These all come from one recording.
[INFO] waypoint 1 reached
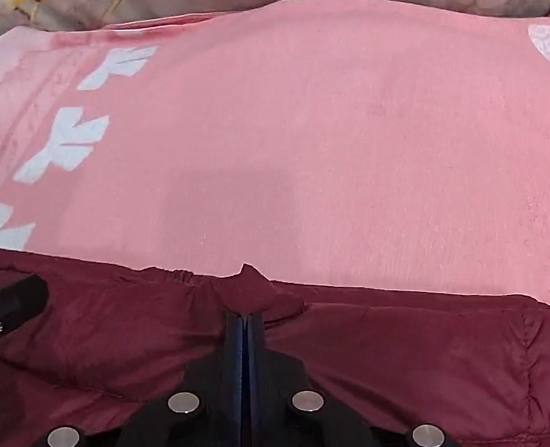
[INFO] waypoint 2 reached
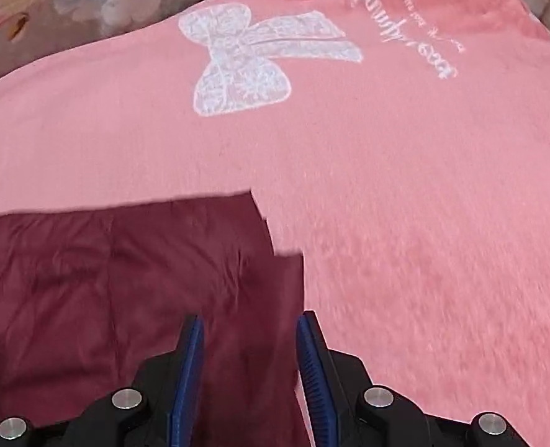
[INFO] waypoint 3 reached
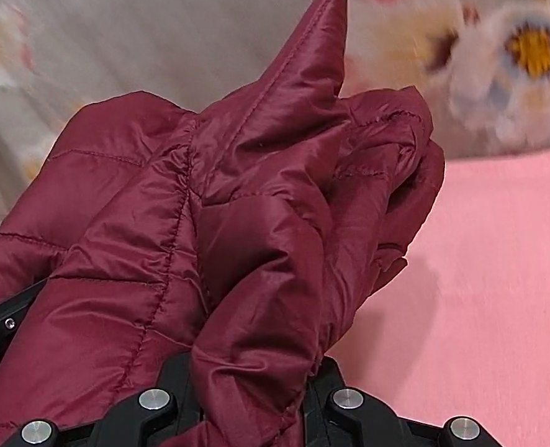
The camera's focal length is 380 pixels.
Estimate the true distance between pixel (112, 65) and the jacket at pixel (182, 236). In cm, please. 40.7 centimetres.
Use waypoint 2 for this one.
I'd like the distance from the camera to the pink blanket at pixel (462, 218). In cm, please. 26.9 centimetres.
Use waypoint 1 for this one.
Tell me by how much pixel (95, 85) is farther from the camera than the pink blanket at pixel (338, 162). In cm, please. 13.7 centimetres.
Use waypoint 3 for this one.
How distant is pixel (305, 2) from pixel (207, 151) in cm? 28.9 centimetres.
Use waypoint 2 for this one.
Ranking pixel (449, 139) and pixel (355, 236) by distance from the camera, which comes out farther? Pixel (449, 139).
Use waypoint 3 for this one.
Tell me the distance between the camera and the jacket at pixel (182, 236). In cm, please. 13.2 centimetres.
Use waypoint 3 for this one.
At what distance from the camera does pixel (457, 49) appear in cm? 35.7 centimetres.
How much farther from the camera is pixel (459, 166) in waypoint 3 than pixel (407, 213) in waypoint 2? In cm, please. 17.4 centimetres.
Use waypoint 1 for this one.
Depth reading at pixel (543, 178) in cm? 23.9 centimetres.
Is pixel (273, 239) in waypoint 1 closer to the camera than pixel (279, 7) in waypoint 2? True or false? True.
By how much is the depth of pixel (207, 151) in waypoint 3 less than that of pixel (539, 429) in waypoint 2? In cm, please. 2.4 centimetres.
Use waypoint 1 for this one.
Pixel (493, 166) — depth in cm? 25.3 centimetres.
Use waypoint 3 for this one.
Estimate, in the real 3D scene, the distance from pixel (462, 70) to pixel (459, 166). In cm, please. 12.7 centimetres.
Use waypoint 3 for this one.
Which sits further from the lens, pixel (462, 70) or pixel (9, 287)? Pixel (462, 70).
